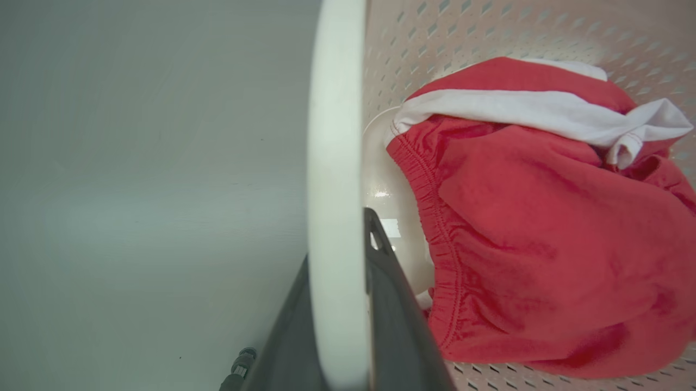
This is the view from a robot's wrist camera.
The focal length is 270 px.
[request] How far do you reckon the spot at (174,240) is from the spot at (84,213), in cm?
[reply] Approximately 11.7 cm
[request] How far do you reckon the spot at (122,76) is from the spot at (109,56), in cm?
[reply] Approximately 3.3 cm
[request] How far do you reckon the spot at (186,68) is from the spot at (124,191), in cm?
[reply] Approximately 17.9 cm
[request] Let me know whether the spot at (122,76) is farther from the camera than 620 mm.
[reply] Nope
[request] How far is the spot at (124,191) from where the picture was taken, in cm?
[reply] Approximately 32.6 cm
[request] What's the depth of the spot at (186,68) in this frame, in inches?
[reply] Approximately 13.5 in
